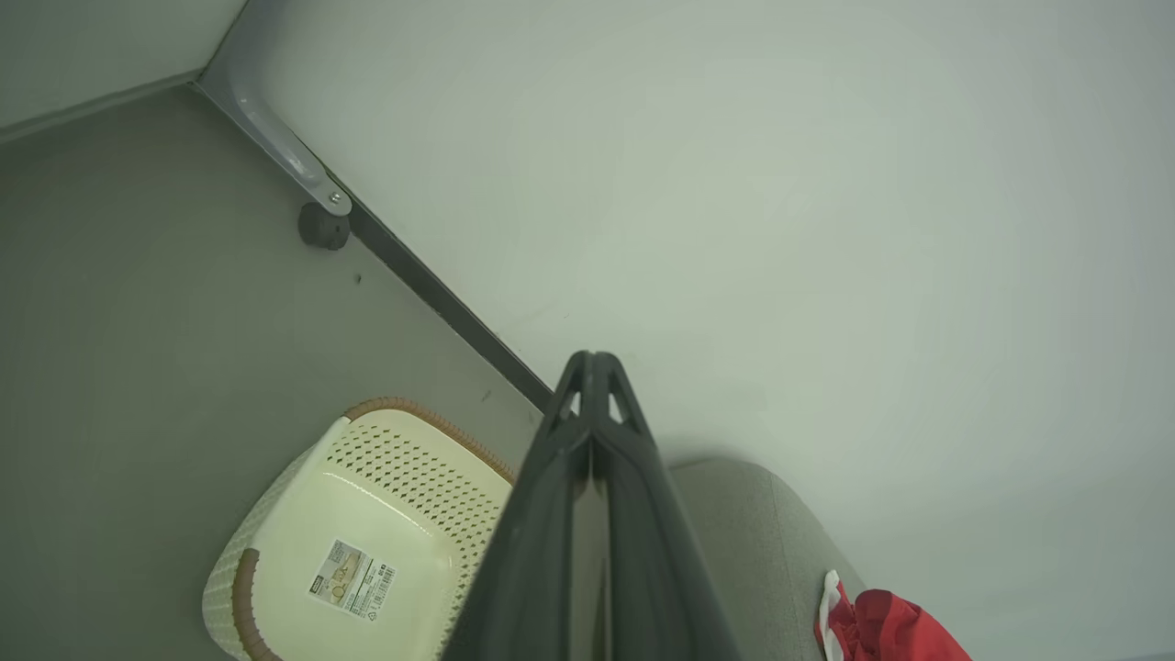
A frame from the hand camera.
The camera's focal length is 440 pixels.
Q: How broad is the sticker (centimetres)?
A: 7.9 cm
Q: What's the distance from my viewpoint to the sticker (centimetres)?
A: 47.6 cm
